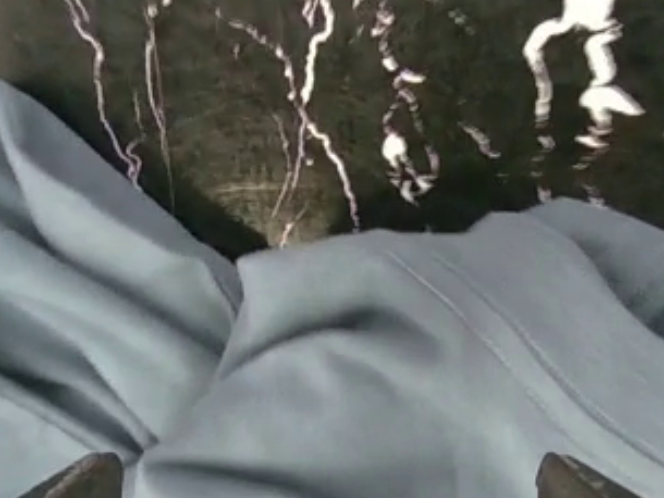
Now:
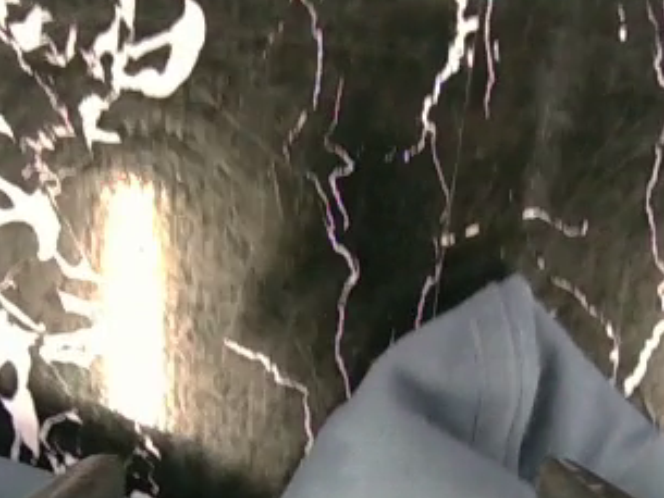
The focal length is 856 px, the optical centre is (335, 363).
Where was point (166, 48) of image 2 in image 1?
out of view
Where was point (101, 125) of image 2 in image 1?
out of view
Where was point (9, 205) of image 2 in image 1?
out of view
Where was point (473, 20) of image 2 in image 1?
out of view
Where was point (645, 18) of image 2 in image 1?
out of view
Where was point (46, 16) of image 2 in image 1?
out of view
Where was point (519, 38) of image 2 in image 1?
out of view
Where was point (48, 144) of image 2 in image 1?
out of view
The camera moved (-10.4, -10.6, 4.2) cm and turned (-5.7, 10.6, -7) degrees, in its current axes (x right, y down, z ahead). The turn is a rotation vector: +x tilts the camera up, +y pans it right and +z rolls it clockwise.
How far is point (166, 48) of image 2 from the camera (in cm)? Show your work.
Same point in image 1: out of view, so can't triangulate
Estimated depth ≈ 16.9 cm
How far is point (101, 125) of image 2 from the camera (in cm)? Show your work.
Same point in image 1: out of view, so can't triangulate
Estimated depth ≈ 17.6 cm
